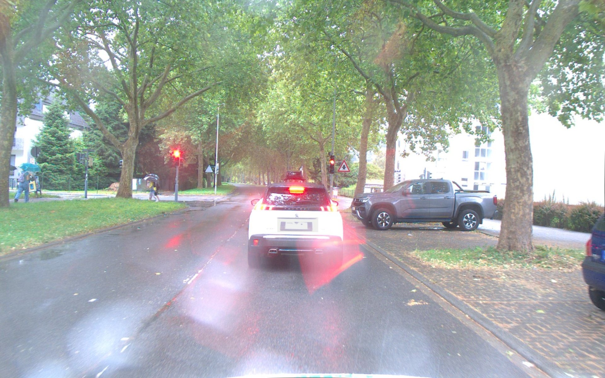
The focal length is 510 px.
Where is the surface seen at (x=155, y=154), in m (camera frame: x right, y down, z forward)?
(-21.26, -4.13, 71.07)

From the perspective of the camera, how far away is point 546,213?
21.6 m

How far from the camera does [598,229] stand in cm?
651

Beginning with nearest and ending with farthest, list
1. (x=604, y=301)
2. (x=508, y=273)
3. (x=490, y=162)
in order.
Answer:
(x=604, y=301) < (x=508, y=273) < (x=490, y=162)

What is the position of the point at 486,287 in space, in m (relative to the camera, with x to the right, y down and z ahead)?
(2.73, 1.48, 7.77)

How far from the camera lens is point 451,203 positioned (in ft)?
60.7

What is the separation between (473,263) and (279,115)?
4703cm

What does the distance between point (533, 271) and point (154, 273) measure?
22.2ft

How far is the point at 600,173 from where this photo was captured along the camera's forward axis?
27.8 metres

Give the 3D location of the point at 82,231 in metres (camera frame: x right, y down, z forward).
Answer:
(-6.10, 1.18, 13.77)

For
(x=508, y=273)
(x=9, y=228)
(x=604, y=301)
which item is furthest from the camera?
(x=9, y=228)

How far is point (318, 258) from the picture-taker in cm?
895

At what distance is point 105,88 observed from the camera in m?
31.9

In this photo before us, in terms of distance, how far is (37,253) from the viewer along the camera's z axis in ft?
35.1

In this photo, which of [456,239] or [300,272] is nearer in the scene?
[300,272]

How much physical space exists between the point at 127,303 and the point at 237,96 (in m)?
28.4

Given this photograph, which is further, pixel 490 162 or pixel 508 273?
pixel 490 162

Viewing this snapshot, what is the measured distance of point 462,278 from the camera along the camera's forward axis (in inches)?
333

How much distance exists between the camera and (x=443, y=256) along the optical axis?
10.7m

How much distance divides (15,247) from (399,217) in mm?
12221

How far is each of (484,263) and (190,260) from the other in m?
5.76

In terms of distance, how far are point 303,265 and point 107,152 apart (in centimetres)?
5637

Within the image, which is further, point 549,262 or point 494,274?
point 549,262
